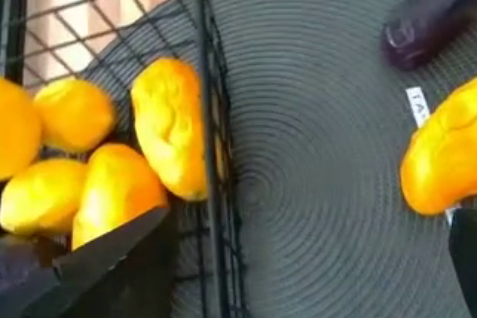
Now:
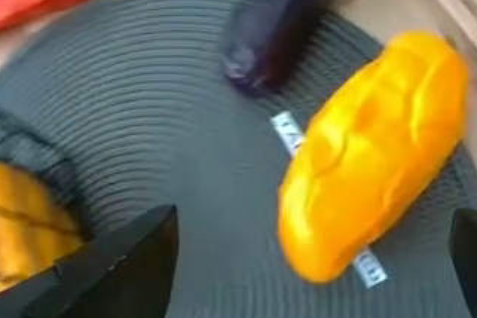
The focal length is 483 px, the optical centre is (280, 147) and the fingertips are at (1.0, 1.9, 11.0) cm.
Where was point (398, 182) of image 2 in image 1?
out of view
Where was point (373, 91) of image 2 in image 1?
out of view
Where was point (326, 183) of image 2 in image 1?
[456, 136]
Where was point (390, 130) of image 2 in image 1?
out of view
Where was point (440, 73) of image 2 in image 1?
out of view
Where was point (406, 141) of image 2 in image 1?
out of view
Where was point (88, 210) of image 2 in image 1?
[233, 118]
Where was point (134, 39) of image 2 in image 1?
out of view
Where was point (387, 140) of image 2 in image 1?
out of view
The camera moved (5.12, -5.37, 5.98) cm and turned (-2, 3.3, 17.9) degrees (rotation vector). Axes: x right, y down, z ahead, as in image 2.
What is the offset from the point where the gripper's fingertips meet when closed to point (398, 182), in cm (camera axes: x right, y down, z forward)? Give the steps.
Same point in image 1: out of view, so can't triangulate
Depth ≈ 18.8 cm
Right of the camera = (x - centre x) * depth / focal length = (398 - 280) * 18.8 / 483 = 4.6 cm
Down from the camera = (y - centre y) * depth / focal length = (182 - 147) * 18.8 / 483 = 1.4 cm
Offset = (right, down, depth) - fingertips = (4.6, 1.4, 18.8) - (1.0, 1.9, 11.0) = (3.6, -0.5, 7.8) cm
Is that point where the fingertips would close? no
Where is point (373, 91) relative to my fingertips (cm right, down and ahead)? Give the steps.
Same point in image 1: out of view, so can't triangulate
Depth ≈ 19.4 cm
Right of the camera = (x - centre x) * depth / focal length = (373 - 280) * 19.4 / 483 = 3.7 cm
Down from the camera = (y - centre y) * depth / focal length = (91 - 147) * 19.4 / 483 = -2.2 cm
Offset = (right, down, depth) - fingertips = (3.7, -2.2, 19.4) - (1.0, 1.9, 11.0) = (2.7, -4.1, 8.4) cm
Is that point where the fingertips would close? no
